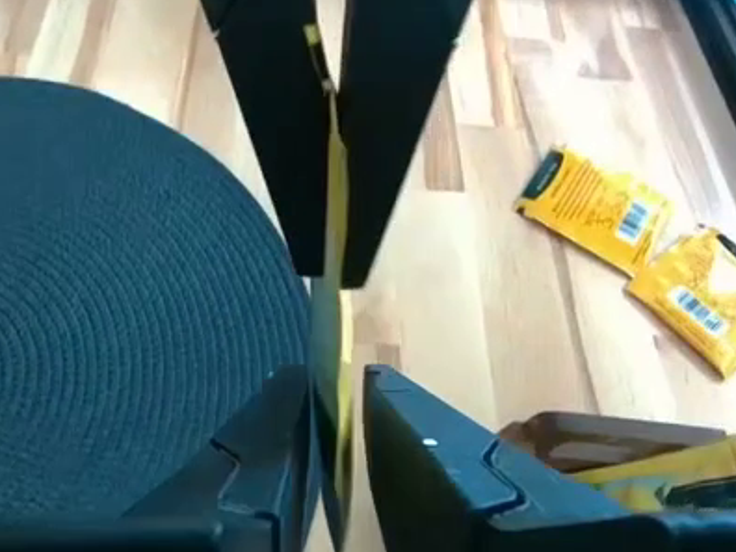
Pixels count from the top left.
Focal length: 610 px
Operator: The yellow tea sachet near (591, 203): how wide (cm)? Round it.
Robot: About 8 centimeters.
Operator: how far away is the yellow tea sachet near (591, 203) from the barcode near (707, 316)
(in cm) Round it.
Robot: About 8 centimeters.
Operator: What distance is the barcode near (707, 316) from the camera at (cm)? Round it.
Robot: About 31 centimeters.
